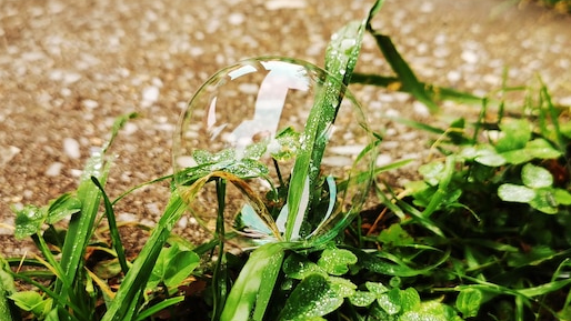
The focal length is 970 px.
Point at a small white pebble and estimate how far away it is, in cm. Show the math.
Pixel: (286, 3)
Edge pixels: (266, 3), (306, 2)
Size in pixels = √((306 − 266)² + (3 − 2)²) = 40 px
Real size ≈ 1.6 cm
Depth = focal length × real size ÷ size in pixels = 970 × 1.6 ÷ 40 = 38.8 cm
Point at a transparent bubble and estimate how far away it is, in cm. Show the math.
Pixel: (269, 150)
Edge pixels: (182, 117), (367, 188)
Size in pixels = √((367 − 182)² + (188 − 117)²) = 198 px
Real size ≈ 5.3 cm
Depth = focal length × real size ÷ size in pixels = 970 × 5.3 ÷ 198 = 26.0 cm
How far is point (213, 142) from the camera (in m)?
0.262
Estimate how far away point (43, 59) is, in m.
0.334
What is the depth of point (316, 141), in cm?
24.1
